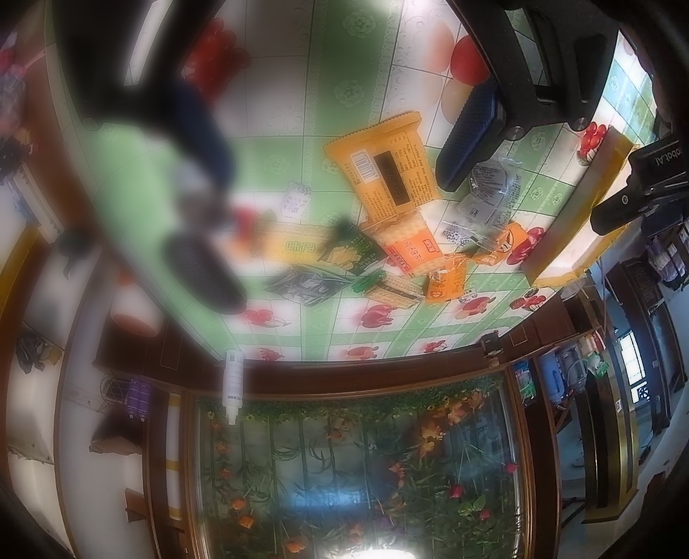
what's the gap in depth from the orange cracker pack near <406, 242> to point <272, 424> approximately 33.4 inches
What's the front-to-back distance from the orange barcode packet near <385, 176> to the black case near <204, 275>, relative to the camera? approximately 2.1 inches
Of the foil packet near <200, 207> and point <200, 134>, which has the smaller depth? point <200, 134>
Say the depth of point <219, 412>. approximately 42.9 inches
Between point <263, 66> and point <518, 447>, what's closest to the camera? point <263, 66>
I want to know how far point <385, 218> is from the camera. approximately 10.4 inches
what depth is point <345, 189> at approximately 9.6 inches
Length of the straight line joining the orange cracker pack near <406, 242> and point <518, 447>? approximately 62.6 inches
